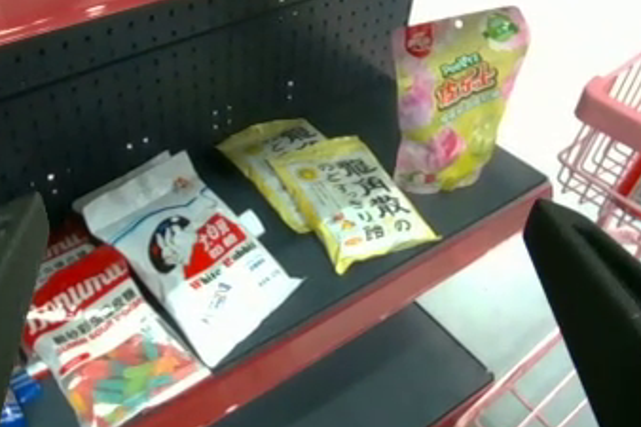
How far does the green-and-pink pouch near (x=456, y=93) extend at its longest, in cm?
19.9 centimetres.
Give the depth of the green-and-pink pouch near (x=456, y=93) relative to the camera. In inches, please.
27.1 inches.
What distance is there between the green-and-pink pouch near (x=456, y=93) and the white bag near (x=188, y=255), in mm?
349 millimetres.
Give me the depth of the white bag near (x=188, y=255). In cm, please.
63.1 centimetres.
